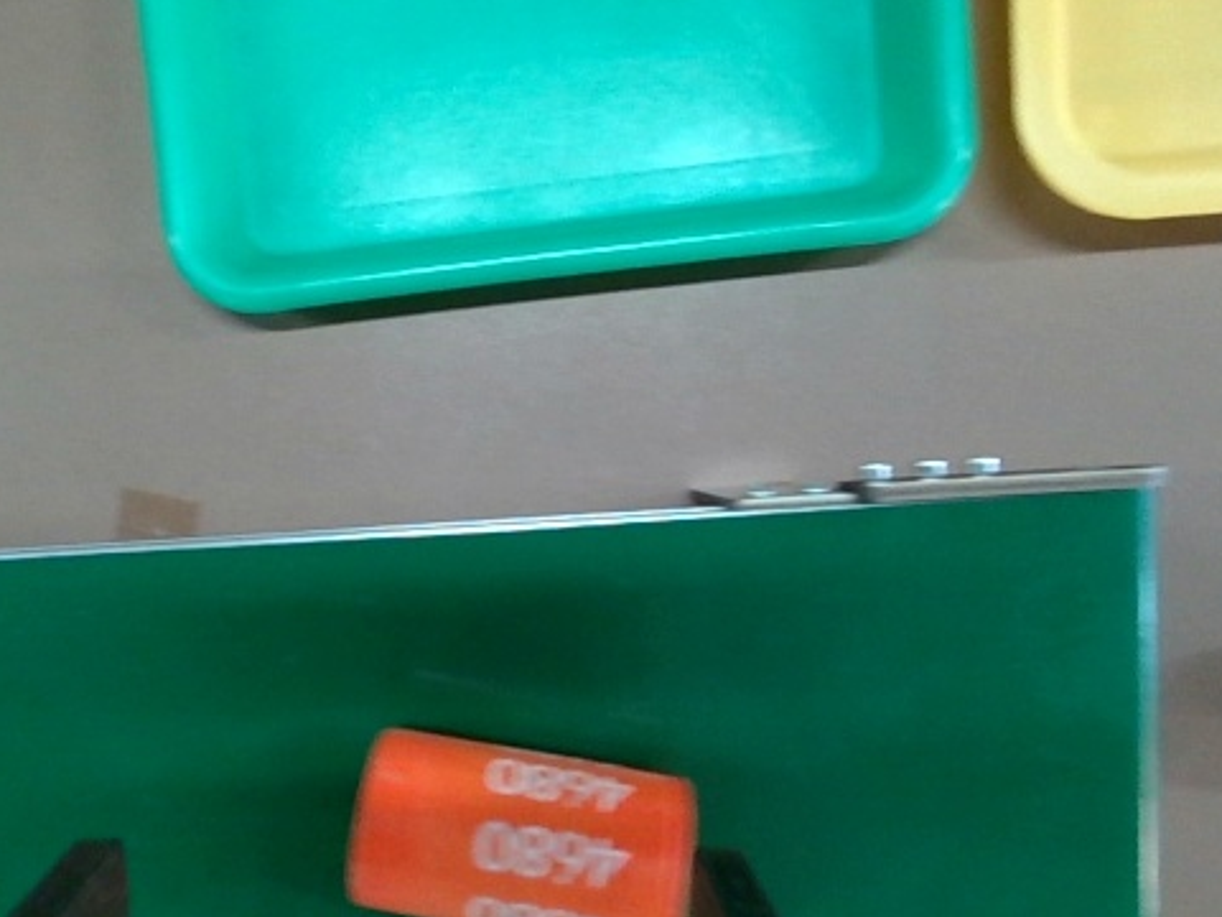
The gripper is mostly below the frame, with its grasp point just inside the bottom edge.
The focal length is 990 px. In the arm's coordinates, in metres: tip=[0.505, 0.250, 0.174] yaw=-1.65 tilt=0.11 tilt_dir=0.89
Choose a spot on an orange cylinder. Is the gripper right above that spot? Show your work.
Orange cylinder: pixel (507, 841)
Going straight down, the gripper lands at: (469, 730)
Offset right in the image: about 0.011 m
Offset up in the image: about -0.022 m
Image right, in the arm's axes = (cos(yaw), sin(yaw)) = (cos(-1.65), sin(-1.65)) = (-0.079, -0.997)
Image up, in the arm's axes = (-sin(yaw), cos(yaw)) = (0.997, -0.079)
Move = offset right * image right + offset up * image up = 0.011 * (-0.079, -0.997) + (-0.022) * (0.997, -0.079) = (-0.023, -0.009) m
Goal = tip + move = (0.505, 0.250) + (-0.023, -0.009) = (0.482, 0.241) m
Length of the move = sqrt((-0.023)^2 + (-0.009)^2) = 0.025 m
Lined up (within 0.02 m)? 0.025 >= 0.02, so no
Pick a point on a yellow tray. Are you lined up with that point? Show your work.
Yellow tray: pixel (1151, 3)
Going straight down, the gripper lands at: (469, 730)
Offset right in the image: about 0.209 m
Offset up in the image: about 0.210 m
Image right, in the arm's axes = (cos(yaw), sin(yaw)) = (cos(-1.65), sin(-1.65)) = (-0.079, -0.997)
Image up, in the arm's axes = (-sin(yaw), cos(yaw)) = (0.997, -0.079)
Move = offset right * image right + offset up * image up = 0.209 * (-0.079, -0.997) + 0.210 * (0.997, -0.079) = (0.193, -0.225) m
Goal = tip + move = (0.505, 0.250) + (0.193, -0.225) = (0.698, 0.025) m
Length of the move = sqrt(0.193^2 + (-0.225)^2) = 0.296 m
Lined up (within 0.02 m)? 0.296 >= 0.02, so no
